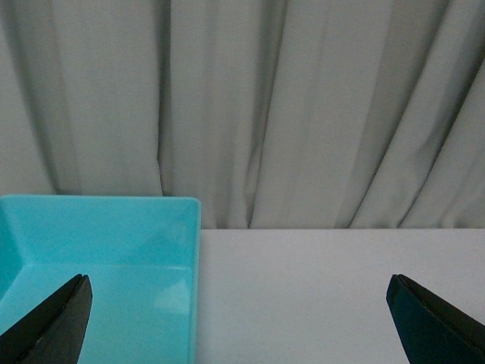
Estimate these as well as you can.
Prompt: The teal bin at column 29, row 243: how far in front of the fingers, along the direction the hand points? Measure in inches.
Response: 11.9

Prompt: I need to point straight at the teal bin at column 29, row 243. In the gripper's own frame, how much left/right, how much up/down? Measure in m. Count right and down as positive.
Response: -0.227, 0.213

